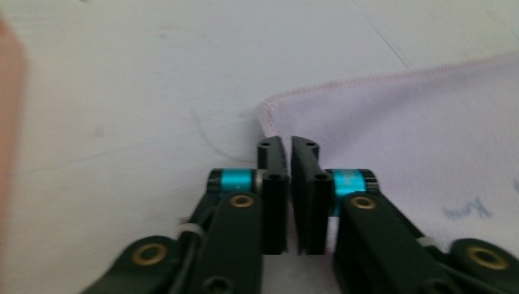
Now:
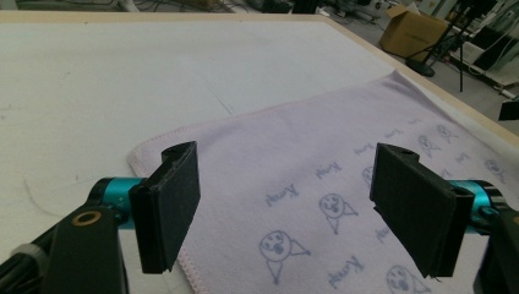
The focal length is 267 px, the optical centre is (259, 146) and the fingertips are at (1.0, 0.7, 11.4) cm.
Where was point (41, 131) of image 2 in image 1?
[199, 56]
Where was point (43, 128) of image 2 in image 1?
[200, 52]
